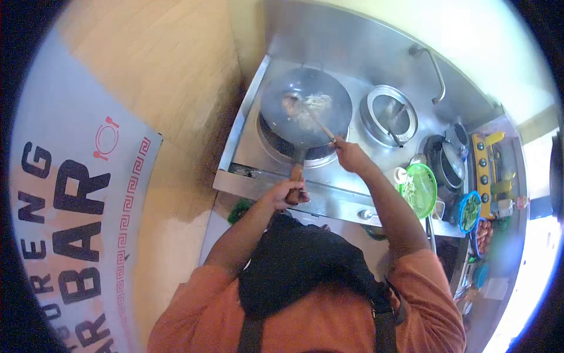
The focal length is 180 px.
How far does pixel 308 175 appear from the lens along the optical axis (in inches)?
27.59

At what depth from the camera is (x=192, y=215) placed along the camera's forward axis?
966mm

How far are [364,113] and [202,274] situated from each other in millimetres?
874

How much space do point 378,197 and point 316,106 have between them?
47.3 centimetres

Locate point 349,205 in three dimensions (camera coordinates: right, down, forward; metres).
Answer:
(0.262, 0.120, 0.737)

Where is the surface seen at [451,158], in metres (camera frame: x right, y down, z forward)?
(0.812, -0.094, 0.625)

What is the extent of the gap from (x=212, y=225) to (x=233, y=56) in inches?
47.29

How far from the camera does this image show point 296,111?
28.50 inches

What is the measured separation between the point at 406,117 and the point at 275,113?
0.655 metres

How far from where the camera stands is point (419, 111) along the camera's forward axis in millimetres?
766

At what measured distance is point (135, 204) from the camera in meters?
0.462

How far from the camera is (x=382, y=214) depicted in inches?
14.06

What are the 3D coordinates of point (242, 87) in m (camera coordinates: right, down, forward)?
(-0.300, -0.585, 1.055)

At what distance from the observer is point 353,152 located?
437 mm

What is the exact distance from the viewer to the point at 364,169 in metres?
0.402

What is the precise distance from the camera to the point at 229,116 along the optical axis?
1052mm
